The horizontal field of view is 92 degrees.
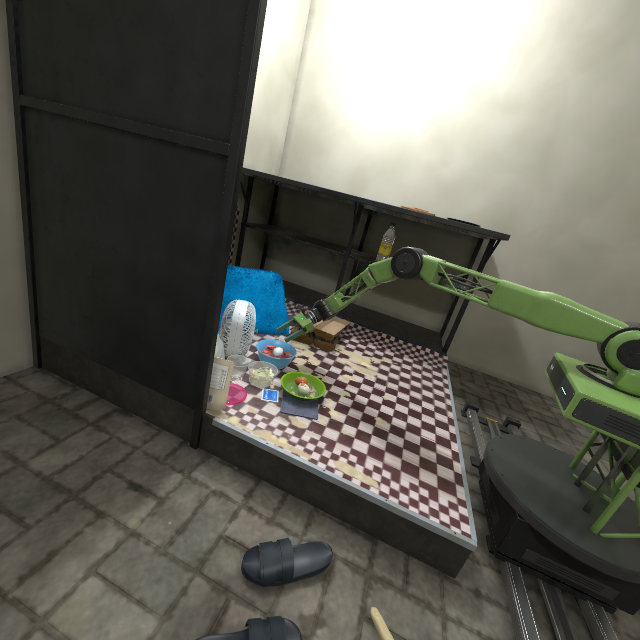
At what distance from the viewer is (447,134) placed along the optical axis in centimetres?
214.4

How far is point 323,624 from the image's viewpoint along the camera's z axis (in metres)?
0.723

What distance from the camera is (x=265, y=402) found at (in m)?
1.191

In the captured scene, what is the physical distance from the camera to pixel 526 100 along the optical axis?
1.966 m

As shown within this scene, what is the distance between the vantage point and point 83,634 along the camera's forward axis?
613 millimetres

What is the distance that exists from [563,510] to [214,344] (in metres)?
1.147

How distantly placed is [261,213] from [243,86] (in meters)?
1.882

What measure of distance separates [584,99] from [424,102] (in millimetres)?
941

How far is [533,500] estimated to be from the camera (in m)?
0.904

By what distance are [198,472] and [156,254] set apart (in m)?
0.712

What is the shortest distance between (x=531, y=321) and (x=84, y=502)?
139.0 centimetres

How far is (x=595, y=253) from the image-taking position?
205.1 centimetres

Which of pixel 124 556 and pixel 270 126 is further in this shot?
pixel 270 126

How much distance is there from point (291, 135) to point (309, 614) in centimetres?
280.6

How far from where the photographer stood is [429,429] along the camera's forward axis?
1298mm

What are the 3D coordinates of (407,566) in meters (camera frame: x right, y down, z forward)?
(0.256, 0.721, 0.899)

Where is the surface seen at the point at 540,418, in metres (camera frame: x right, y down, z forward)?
(1.420, 0.634, 1.981)

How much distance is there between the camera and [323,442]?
1.068 metres

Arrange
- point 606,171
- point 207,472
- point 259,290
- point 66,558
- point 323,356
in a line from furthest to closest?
point 606,171 → point 259,290 → point 323,356 → point 207,472 → point 66,558

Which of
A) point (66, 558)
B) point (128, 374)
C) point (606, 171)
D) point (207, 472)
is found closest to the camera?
point (66, 558)

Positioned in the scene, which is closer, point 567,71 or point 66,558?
point 66,558

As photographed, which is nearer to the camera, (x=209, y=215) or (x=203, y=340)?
(x=209, y=215)

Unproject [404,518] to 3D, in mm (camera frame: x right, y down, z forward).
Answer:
(247, 580, 899)
